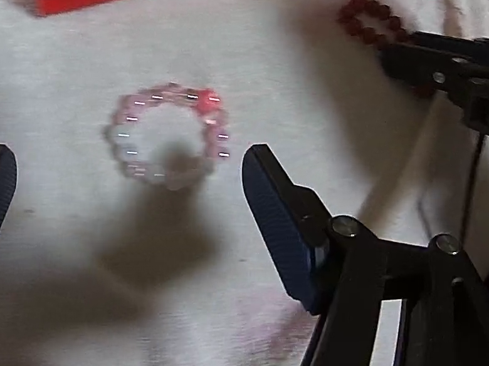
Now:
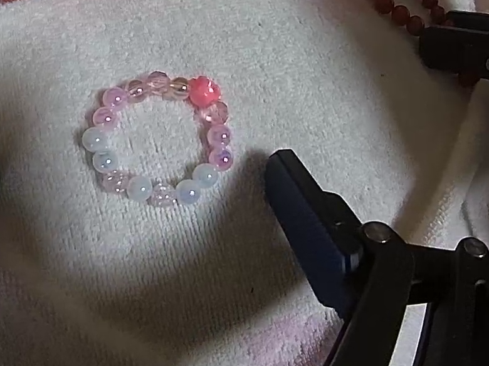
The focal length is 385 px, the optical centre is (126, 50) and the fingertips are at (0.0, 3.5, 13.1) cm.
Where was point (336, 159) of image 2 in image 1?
[311, 159]
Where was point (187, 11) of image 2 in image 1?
[196, 34]
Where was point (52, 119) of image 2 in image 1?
[85, 117]
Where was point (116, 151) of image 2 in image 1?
[137, 145]
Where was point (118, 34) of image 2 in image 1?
[139, 50]
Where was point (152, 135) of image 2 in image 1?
[166, 133]
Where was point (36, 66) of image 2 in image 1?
[70, 73]
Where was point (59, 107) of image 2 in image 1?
[91, 108]
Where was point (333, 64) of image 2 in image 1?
[312, 81]
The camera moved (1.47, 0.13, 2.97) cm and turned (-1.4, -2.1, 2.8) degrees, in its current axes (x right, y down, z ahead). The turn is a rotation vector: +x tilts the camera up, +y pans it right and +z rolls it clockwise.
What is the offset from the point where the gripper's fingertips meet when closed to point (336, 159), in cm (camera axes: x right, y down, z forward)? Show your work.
In image 1: (311, 159)
Lens distortion: significant, but it mostly cancels in the depth
Without the rotation = (311, 159) rotated by (1.4, 2.1, -2.8) degrees = (332, 141)
Shift in y = 141 - 159 = -18 px
Pixels from centre = 141 - 50 = 91 px
Depth = (focal length * move down - pixels from centre * move ahead) / shift = (385 * 0.13 - 91 * 2.97) / (-18) = (50.05 - 270.27) / (-18) = -220.22 / (-18) = 12.2 cm
Right of the camera: about 7.7 cm
Down from the camera: about 4.0 cm
From the fingertips = (right, down, depth) - fingertips = (7.7, 4.0, 12.2) - (0.0, 3.5, 13.1) = (7.7, 0.5, -0.9) cm
Would closing now pinch that exact spot? no
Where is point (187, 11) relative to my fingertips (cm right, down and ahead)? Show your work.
In image 1: (196, 34)
Lens distortion: small
Without the rotation = (196, 34) rotated by (1.4, 2.1, -2.8) degrees = (210, 21)
Shift in x = 210 - 187 = 23 px
Pixels from centre = 210 - 126 = 84 px
Depth = (focal length * move right - pixels from centre * move ahead) / shift = (385 * 1.47 - 84 * 2.97) / 23 = (565.95 - 249.48) / 23 = 316.47 / 23 = 13.8 cm
Right of the camera = (x - centre x) * depth / focal length = (187 - 126) * 13.8 / 385 = 2.2 cm
Down from the camera = (y - centre y) * depth / focal length = (11 - 50) * 13.8 / 385 = -1.4 cm
From the fingertips = (right, down, depth) - fingertips = (2.2, -1.4, 13.8) - (0.0, 3.5, 13.1) = (2.2, -4.9, 0.7) cm
Would closing now pinch that exact spot? no
